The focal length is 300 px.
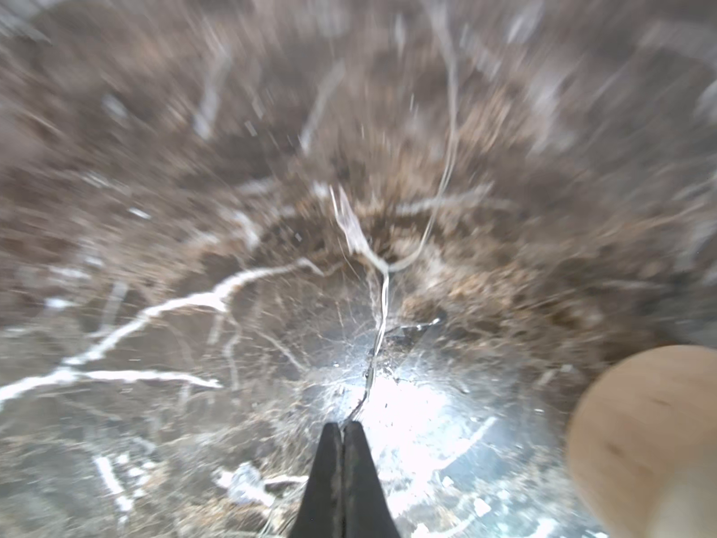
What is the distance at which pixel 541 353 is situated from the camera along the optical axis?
167 mm

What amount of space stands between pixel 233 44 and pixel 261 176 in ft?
0.195

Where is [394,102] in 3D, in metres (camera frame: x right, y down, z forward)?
(0.017, -0.076, 0.148)

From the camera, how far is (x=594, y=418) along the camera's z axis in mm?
161

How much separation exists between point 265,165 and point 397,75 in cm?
7.7

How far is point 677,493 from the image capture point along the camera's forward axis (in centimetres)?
12.5

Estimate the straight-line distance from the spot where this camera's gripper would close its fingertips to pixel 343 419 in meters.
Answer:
0.081

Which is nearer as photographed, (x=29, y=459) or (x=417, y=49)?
(x=417, y=49)

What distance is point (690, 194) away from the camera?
15.7cm

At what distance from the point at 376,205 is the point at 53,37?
178 millimetres

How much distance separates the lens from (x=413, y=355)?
0.166 metres

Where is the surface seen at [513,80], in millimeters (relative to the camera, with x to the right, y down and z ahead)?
(73, -84, 148)

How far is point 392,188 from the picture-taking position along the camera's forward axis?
15.4 centimetres

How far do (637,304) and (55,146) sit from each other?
31.2 centimetres

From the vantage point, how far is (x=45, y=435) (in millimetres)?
170

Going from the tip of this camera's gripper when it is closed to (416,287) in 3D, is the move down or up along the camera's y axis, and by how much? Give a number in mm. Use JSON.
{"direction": "up", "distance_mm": 41}

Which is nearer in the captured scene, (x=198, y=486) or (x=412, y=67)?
(x=412, y=67)

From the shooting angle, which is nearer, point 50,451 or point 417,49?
point 417,49

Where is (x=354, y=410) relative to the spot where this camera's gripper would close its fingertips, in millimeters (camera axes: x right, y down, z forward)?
(3, 24, 75)

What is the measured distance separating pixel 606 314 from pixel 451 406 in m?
0.092

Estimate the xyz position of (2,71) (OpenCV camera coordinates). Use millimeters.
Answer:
(-181, -94, 141)

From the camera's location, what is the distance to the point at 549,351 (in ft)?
0.549

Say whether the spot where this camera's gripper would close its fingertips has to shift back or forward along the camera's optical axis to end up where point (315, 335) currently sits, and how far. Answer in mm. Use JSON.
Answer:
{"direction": "forward", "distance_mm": 68}

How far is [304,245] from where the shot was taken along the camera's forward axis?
15.7cm

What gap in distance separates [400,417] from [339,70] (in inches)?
6.82
